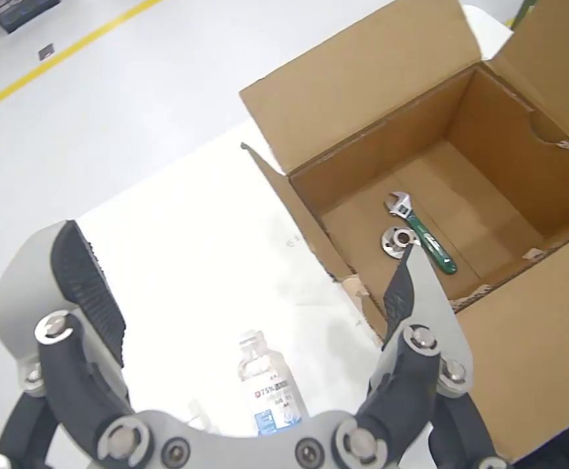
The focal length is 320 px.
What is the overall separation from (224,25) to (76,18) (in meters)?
1.16

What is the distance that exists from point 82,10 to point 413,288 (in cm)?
280.5

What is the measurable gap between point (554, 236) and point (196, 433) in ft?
1.79

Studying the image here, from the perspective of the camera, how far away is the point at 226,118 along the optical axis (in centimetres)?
146.8

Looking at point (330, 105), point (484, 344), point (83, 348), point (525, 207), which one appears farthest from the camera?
point (525, 207)

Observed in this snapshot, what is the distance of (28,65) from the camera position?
5.952 feet

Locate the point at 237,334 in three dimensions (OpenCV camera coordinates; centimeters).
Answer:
(-7.2, 15.4, 48.2)

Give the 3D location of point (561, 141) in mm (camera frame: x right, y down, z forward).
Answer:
(330, -111, 393)

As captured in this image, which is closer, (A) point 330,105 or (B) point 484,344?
(B) point 484,344

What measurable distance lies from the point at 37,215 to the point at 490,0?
2389 millimetres

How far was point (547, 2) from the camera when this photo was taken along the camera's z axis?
1.174 feet

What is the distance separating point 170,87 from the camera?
1587 millimetres

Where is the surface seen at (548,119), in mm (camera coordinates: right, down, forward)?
(316, -138, 394)

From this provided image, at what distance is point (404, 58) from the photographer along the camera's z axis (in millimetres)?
411

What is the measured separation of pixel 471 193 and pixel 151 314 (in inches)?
22.09

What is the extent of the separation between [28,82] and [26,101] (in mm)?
182

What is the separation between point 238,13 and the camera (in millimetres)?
1700

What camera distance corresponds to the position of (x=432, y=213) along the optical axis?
53.2cm

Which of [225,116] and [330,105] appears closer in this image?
[330,105]

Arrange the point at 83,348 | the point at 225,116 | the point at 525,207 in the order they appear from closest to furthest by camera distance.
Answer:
the point at 83,348, the point at 525,207, the point at 225,116

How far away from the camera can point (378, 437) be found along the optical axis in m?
0.06

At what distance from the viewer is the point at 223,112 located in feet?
4.86

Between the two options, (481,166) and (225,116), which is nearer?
(481,166)
